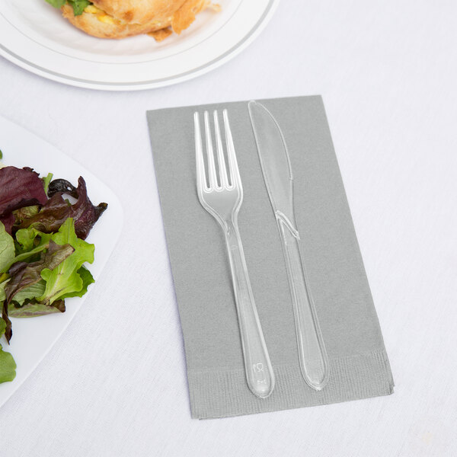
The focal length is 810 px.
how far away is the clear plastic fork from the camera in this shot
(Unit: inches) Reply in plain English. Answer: The estimated depth of the clear plastic fork from the camera is 20.3 inches.
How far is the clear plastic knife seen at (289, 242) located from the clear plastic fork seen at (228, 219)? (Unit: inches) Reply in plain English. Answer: The clear plastic knife seen at (289, 242) and the clear plastic fork seen at (228, 219) sit about 1.7 inches from each other.
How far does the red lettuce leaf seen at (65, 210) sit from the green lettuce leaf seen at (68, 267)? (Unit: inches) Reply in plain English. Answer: The straight-line distance between the green lettuce leaf seen at (68, 267) and the red lettuce leaf seen at (65, 210) is 1.7 inches.
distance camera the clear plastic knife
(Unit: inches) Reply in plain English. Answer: From the viewpoint of this photo, the clear plastic knife is 20.3 inches away.
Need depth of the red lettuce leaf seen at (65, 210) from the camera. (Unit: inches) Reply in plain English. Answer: The camera's distance to the red lettuce leaf seen at (65, 210) comes out to 19.0 inches.
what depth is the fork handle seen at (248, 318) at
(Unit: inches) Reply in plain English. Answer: The camera is separated from the fork handle seen at (248, 318) by 19.3 inches.
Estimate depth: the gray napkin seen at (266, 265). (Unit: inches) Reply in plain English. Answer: In camera coordinates, the gray napkin seen at (266, 265) has a depth of 20.0 inches.
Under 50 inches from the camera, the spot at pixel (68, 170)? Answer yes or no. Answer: Yes
